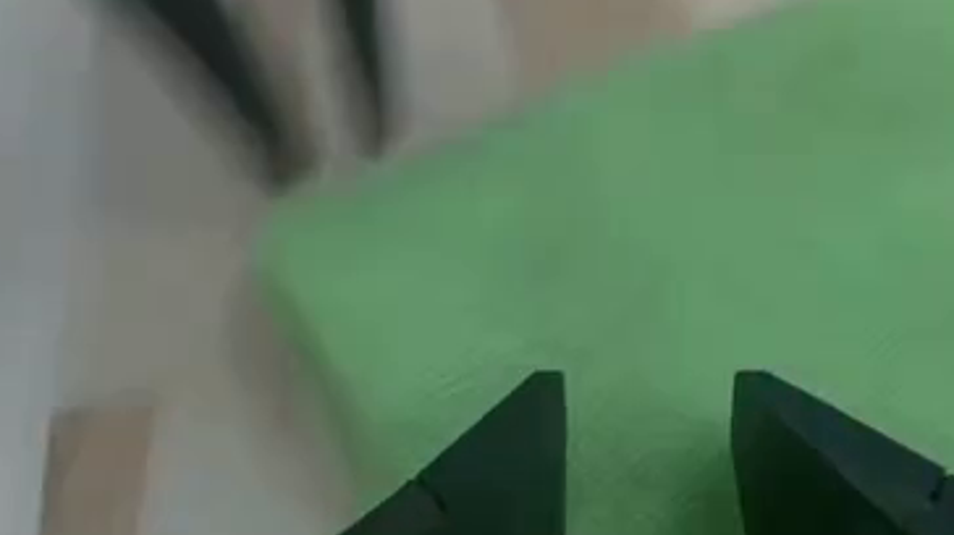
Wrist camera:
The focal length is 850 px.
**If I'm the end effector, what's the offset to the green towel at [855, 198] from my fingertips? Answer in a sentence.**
In the end effector's own frame, reaching the green towel at [855, 198] takes a move of 1.8 inches right, 0.3 inches up and 2.5 inches forward.

